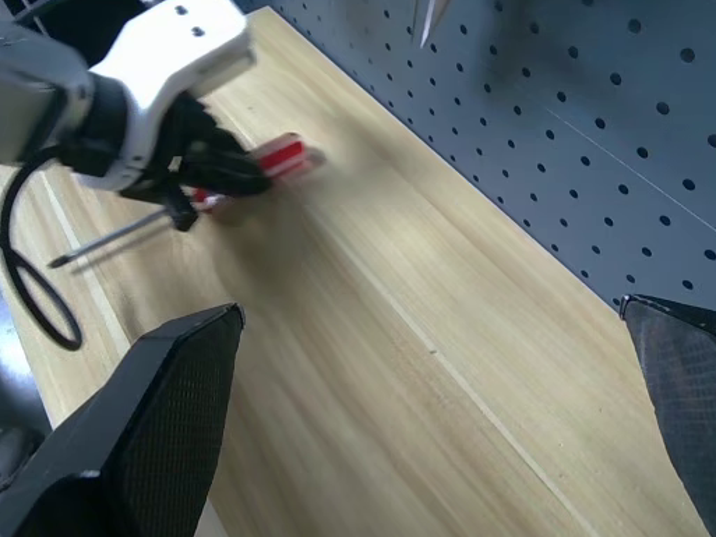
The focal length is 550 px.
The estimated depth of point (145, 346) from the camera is 3.1 inches.
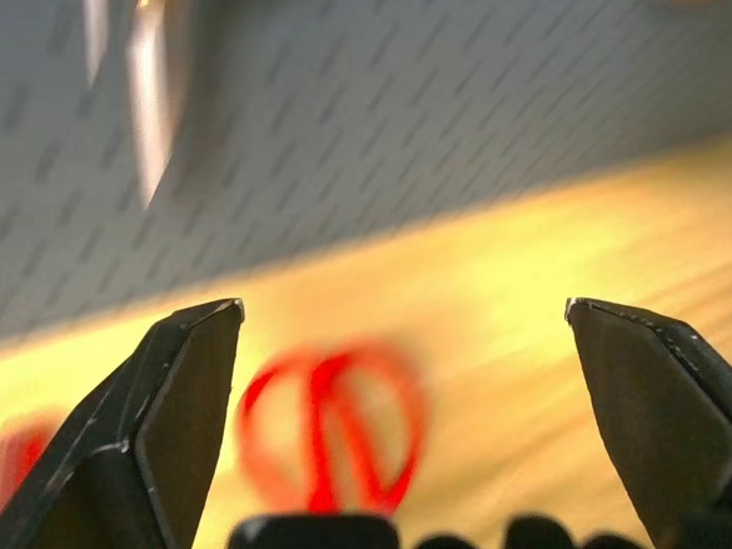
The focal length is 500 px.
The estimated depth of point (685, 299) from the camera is 12.8 inches.
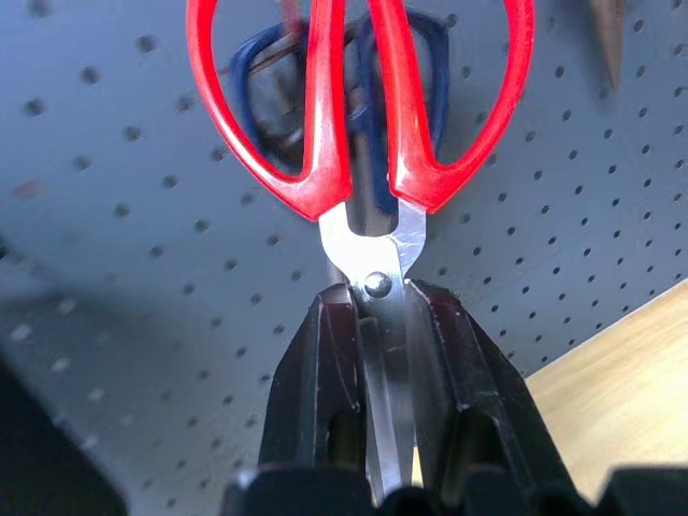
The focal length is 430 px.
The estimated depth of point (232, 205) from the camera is 7.8 inches.
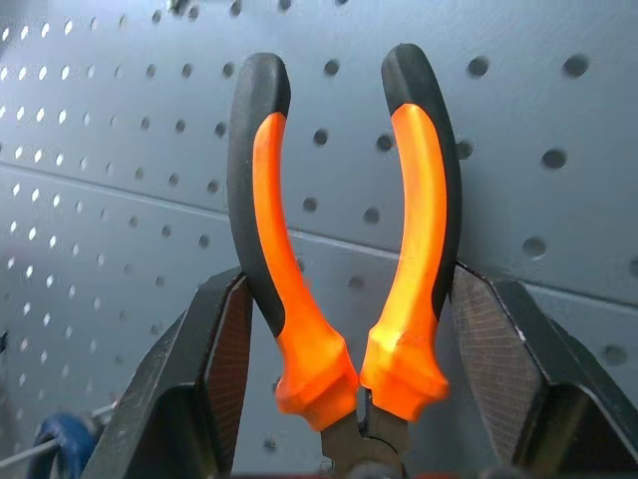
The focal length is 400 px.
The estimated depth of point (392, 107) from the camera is 3.7 inches.
